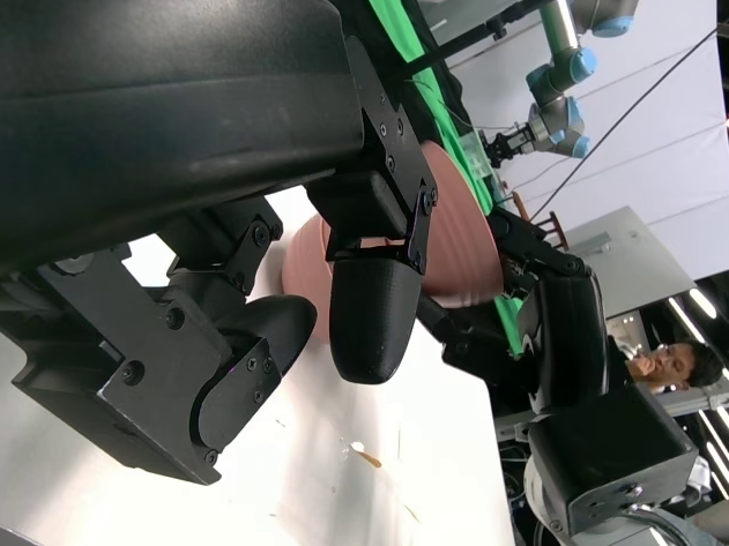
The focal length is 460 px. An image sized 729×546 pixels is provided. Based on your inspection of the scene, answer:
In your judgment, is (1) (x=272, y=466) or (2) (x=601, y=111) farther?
(2) (x=601, y=111)

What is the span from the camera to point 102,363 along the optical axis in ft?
0.255

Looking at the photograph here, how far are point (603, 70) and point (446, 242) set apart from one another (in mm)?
2212

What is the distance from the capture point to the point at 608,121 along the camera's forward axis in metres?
2.165

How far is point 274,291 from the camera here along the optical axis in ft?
1.160

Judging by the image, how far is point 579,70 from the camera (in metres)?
1.240

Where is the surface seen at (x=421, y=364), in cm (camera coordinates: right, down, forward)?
(7.6, 12.3, 61.7)

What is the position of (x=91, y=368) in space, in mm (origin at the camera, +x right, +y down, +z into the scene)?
(-46, 16, 78)

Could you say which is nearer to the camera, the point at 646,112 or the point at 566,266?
the point at 566,266

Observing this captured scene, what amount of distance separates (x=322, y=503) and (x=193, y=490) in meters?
0.115

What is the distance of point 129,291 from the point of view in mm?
79

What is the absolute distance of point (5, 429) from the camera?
162 millimetres

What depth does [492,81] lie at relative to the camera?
208.6cm

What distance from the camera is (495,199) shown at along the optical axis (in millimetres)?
1454

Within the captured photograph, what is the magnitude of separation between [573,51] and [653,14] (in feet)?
3.228

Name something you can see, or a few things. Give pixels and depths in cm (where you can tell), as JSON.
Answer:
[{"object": "person", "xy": [679, 365]}, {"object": "pink bowls", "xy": [447, 239], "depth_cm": 28.7}]

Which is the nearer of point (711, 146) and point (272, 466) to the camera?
point (272, 466)

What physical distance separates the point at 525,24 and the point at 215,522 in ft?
7.349
